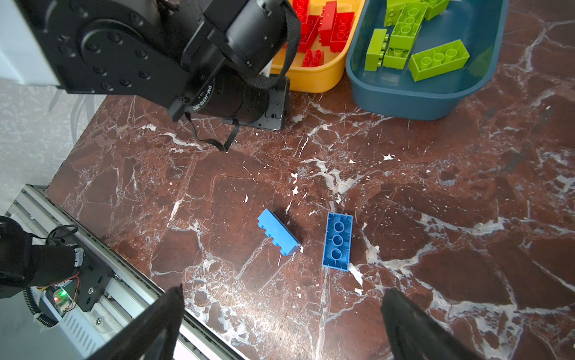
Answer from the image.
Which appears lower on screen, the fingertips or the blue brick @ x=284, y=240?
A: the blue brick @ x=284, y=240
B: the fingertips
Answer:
B
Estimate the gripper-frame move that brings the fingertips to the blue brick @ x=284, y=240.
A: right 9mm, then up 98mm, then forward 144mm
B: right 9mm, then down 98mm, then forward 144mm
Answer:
B
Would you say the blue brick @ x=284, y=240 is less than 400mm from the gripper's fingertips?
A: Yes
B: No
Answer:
A
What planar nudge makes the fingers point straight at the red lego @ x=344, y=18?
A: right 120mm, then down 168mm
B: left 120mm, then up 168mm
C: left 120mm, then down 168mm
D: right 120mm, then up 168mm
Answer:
D
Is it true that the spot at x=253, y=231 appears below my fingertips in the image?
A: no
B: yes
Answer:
A
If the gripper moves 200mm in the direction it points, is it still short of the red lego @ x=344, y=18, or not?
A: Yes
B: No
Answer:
A
